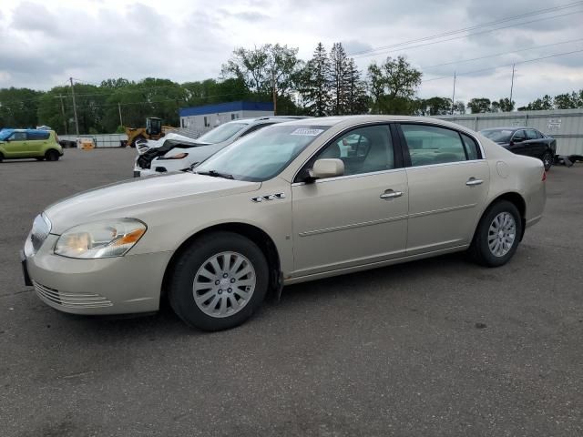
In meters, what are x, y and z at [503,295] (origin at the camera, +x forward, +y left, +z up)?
(4.29, -1.86, -0.68)

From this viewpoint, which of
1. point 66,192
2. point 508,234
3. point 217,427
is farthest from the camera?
point 66,192

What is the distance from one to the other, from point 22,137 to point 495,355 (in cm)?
2609

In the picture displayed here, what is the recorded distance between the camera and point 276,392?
278cm

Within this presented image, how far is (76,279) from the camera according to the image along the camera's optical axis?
10.3 feet

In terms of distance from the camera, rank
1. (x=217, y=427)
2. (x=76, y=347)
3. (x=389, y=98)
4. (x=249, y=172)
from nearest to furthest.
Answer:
(x=217, y=427) → (x=76, y=347) → (x=249, y=172) → (x=389, y=98)

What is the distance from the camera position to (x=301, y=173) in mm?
3887

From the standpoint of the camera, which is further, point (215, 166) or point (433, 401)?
point (215, 166)

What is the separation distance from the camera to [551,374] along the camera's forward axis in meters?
2.94

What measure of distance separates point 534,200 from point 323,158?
106 inches

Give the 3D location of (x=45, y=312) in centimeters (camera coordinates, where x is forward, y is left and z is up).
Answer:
(396, 200, -77)

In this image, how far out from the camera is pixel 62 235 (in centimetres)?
325

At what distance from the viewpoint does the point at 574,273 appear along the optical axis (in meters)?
4.91

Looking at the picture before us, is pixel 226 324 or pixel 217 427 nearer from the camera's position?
pixel 217 427

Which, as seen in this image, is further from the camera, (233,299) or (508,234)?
(508,234)

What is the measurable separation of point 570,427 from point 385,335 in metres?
1.30

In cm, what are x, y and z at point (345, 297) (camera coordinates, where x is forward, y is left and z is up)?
(428, -48, -69)

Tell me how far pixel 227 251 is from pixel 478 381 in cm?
184

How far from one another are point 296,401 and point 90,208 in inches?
77.3

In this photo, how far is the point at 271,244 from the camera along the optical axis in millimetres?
3770

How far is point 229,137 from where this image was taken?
370 inches

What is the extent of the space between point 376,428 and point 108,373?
1657mm

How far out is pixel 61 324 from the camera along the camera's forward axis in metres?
3.72
